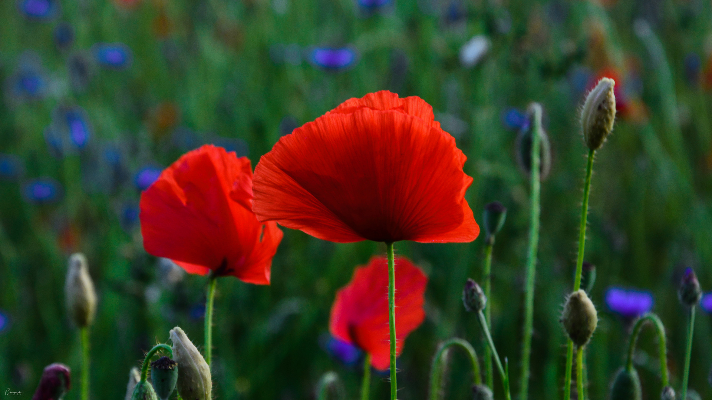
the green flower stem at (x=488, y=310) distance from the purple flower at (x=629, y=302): 20.3 centimetres
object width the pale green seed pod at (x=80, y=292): 1.0 centimetres
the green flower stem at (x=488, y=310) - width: 0.2 centimetres
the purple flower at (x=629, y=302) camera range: 50.3 centimetres
